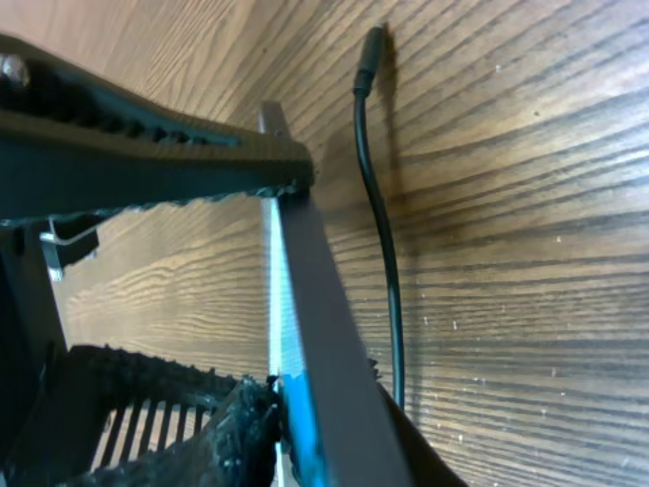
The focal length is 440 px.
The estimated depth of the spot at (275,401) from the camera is 9 centimetres.
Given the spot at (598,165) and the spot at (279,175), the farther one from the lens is the spot at (598,165).
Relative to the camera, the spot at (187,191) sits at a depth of 8 centimetres.
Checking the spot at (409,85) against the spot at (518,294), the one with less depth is the spot at (518,294).
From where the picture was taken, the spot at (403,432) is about 7 centimetres away.
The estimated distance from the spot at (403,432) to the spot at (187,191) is 5 centimetres.
